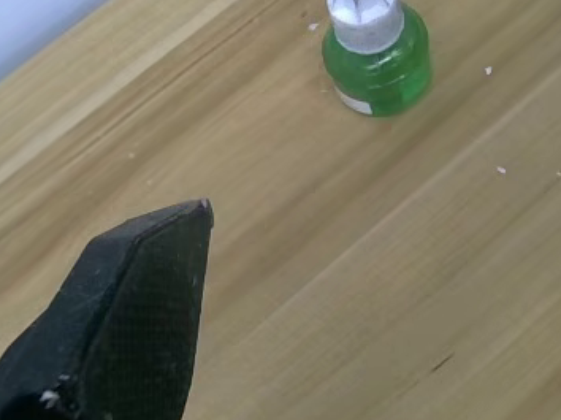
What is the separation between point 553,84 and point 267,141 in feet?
0.41

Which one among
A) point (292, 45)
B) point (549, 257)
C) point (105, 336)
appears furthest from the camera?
point (292, 45)

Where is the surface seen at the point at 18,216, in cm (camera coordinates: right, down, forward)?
(-11.7, 0.2, 29.7)

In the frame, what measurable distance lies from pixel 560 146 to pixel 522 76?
35 millimetres

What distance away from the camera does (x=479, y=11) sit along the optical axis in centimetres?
26.5

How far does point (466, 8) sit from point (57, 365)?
251mm

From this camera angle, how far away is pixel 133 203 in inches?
11.20

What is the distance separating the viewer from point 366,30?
8.46 inches

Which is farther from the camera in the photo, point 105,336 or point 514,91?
point 514,91

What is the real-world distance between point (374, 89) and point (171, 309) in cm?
17.6

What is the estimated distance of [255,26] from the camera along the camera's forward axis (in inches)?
11.77

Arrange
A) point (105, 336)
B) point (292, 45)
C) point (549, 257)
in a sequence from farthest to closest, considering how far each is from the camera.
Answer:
point (292, 45) > point (549, 257) > point (105, 336)

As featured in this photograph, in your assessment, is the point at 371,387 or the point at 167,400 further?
the point at 371,387

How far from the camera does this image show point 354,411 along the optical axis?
0.24m

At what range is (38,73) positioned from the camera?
32.5cm

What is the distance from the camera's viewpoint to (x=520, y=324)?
0.23m

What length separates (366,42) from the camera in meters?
0.22

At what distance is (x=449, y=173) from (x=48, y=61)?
8.25 inches

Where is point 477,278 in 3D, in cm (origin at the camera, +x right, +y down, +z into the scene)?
(7.6, 2.6, 23.6)

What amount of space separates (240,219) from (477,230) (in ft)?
0.32

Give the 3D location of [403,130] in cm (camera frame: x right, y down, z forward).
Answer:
(5.2, -3.4, 26.0)

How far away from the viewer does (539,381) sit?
22.1 cm

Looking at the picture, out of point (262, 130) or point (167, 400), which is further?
point (262, 130)
